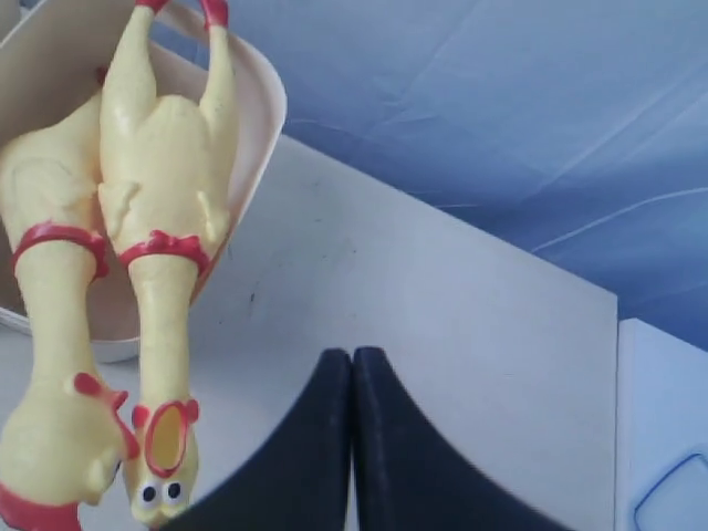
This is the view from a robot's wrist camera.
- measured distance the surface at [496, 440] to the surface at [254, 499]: 55.5 centimetres
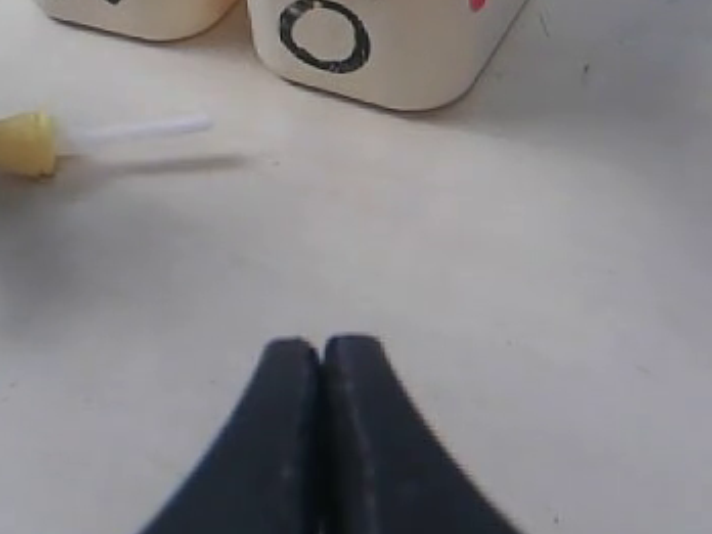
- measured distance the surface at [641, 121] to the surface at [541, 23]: 12.1 centimetres
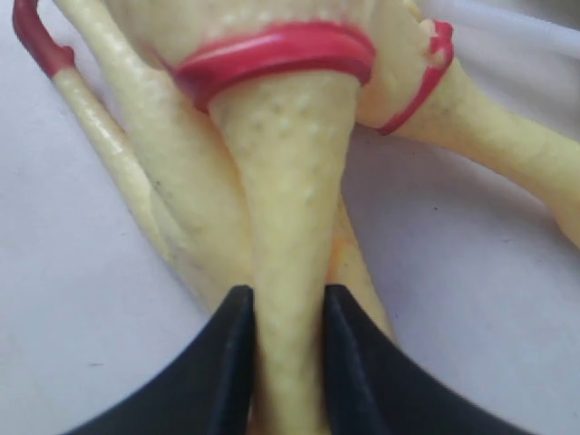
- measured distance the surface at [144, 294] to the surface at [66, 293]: 3.4 centimetres
